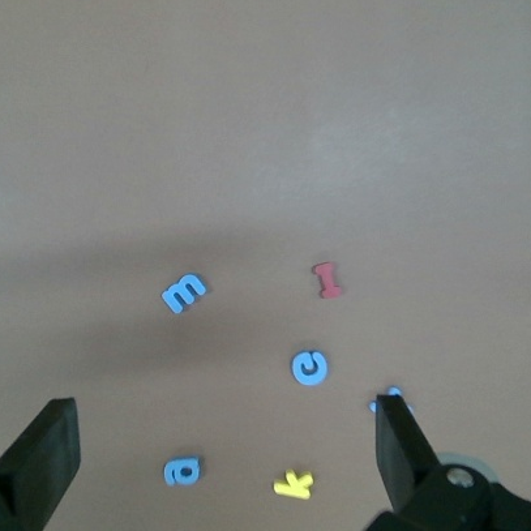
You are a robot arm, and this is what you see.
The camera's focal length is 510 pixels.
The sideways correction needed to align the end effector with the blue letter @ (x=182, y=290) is 6.1 cm left.
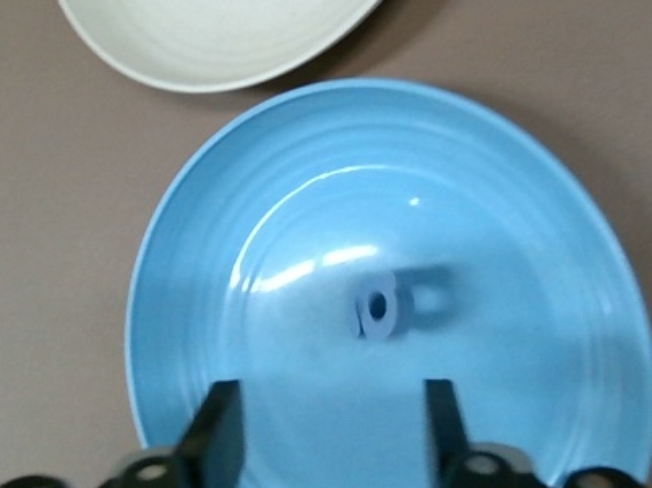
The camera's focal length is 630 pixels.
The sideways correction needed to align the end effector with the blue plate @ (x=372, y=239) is 1.1 cm right.
